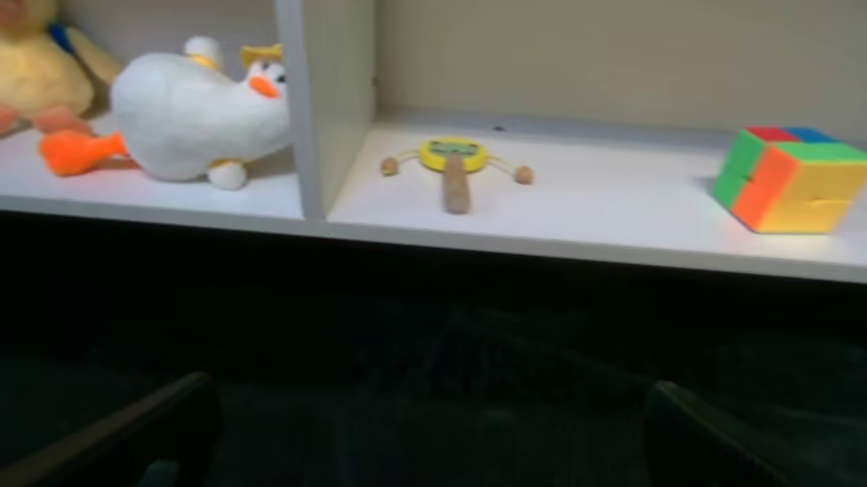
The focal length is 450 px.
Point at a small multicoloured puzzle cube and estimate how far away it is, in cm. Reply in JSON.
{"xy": [793, 177], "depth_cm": 24.8}
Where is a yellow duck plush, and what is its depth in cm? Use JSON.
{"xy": [46, 87], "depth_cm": 33.0}
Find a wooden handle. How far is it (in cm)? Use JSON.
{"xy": [455, 181], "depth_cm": 28.4}
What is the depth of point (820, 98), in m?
0.388
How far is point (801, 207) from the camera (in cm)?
26.1
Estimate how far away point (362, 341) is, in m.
0.304
